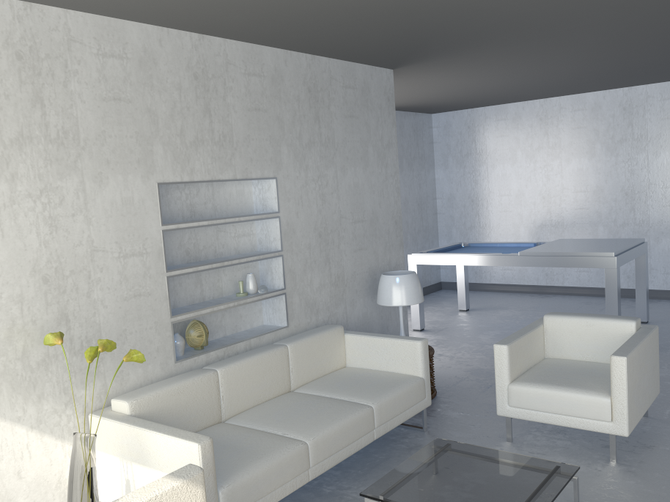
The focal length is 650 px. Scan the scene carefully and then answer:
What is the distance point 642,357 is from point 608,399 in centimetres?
40

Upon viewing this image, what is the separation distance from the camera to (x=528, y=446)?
3776 millimetres

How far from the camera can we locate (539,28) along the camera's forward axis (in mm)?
4123

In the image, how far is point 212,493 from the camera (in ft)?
8.85

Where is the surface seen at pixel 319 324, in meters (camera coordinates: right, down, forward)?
(-0.11, 0.51, 4.57)

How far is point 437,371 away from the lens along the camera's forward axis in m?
5.38

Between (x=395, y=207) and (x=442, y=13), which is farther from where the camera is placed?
(x=395, y=207)

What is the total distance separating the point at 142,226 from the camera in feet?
11.2

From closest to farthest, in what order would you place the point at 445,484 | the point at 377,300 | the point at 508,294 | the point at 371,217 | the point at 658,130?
1. the point at 445,484
2. the point at 377,300
3. the point at 371,217
4. the point at 658,130
5. the point at 508,294

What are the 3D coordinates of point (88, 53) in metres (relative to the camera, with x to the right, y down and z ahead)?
(-1.19, -0.95, 3.16)

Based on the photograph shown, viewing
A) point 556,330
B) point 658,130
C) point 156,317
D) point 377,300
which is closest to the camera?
point 156,317

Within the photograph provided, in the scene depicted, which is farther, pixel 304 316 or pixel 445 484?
pixel 304 316

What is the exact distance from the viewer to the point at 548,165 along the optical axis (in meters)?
8.20

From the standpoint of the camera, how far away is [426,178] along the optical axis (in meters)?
9.01

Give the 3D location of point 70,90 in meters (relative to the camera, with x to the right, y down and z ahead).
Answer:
(-1.24, -0.76, 3.09)

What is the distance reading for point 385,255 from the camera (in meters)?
5.22

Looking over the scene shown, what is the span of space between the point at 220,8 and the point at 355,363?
7.81ft

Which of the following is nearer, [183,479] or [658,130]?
[183,479]

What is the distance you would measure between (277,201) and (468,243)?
3.83 metres

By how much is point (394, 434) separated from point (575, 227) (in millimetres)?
4992

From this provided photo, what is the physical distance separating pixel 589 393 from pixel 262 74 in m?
2.70

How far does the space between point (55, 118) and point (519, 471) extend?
2.72 meters

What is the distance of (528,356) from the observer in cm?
405
